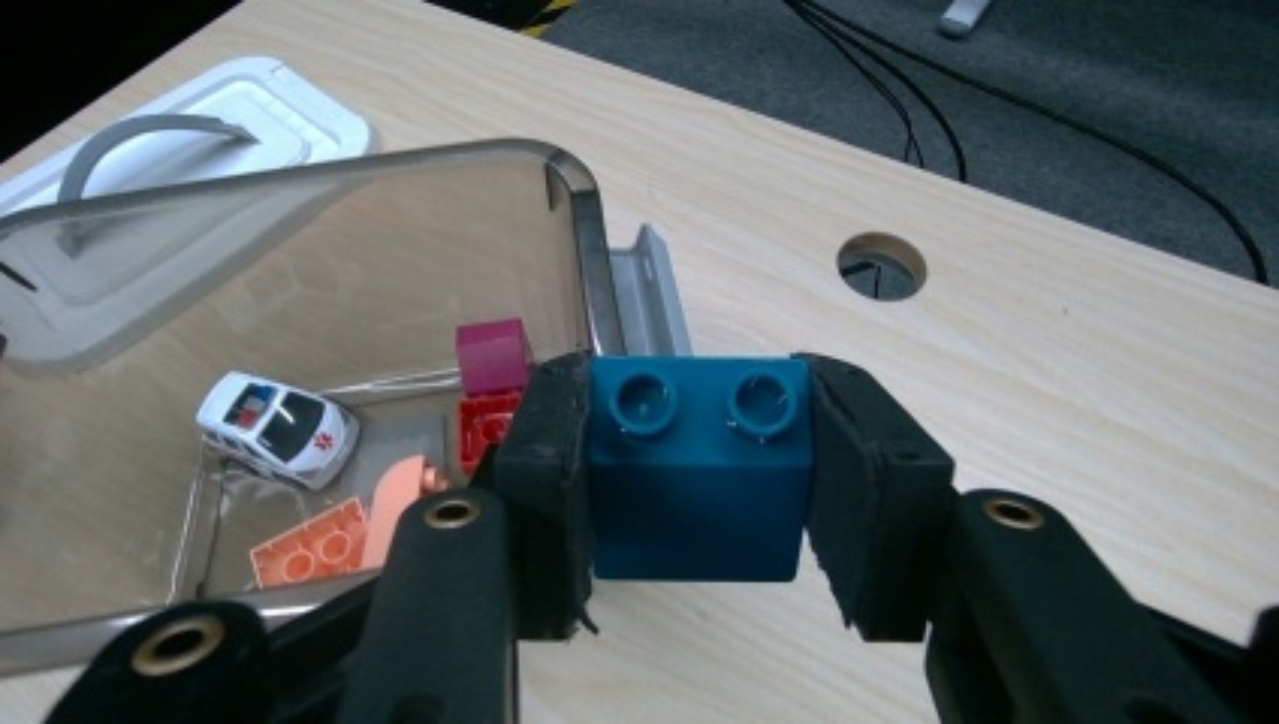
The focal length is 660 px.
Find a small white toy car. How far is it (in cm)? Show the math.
Position in the image: (272, 426)
Edge pixels: (207, 400), (345, 459)
Size in pixels = sqrt((345 - 207)^2 + (459 - 400)^2) = 150 px
Actual size ≈ 6.7 cm
Depth = focal length * actual size / size in pixels = 660 * 6.7 / 150 = 29.5 cm
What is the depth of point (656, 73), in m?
1.45
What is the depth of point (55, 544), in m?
0.31
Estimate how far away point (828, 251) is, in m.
0.38
